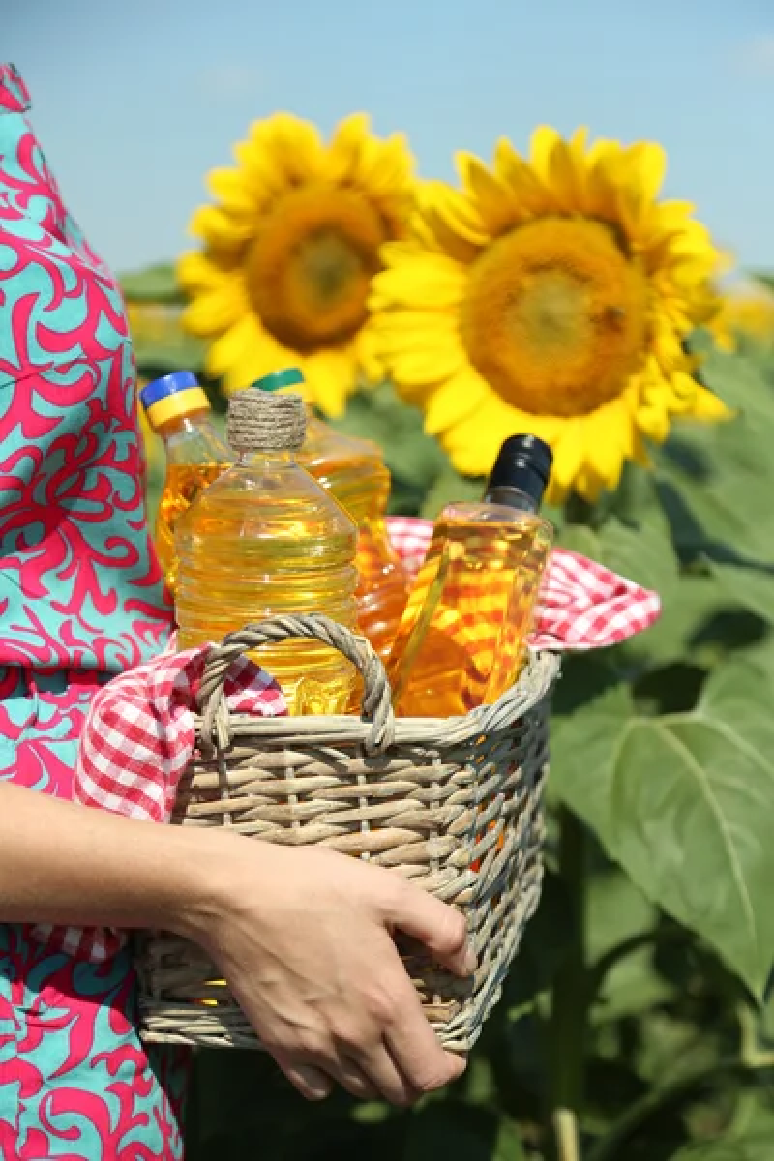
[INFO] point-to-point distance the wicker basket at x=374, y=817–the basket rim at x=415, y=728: 0.06 m
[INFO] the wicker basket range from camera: 1.36 m
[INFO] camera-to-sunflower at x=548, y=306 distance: 2.05 m
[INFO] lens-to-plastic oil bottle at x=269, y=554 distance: 1.43 m
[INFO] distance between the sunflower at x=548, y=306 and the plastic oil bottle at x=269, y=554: 0.68 m
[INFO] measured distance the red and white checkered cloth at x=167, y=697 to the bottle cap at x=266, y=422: 0.17 m
